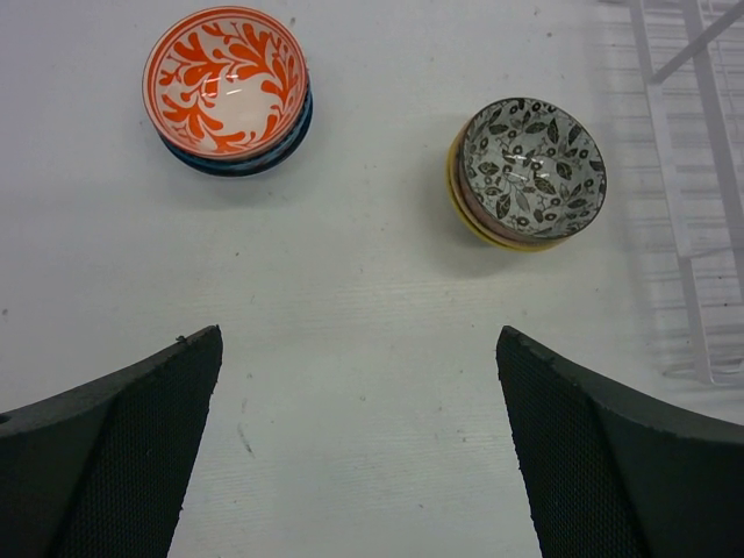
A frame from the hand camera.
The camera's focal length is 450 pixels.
the grey leaf-patterned bowl at (533, 165) L/R of the gripper = right
the grey leaf-patterned bowl at (533, 165) approach depth from the fingertips (centimetres) = 25
lateral move to align with the orange-patterned bowl at (226, 72) (centimetres; positive means right) = -11
fingertip approach distance the orange-patterned bowl at (226, 72) (centimetres) = 28
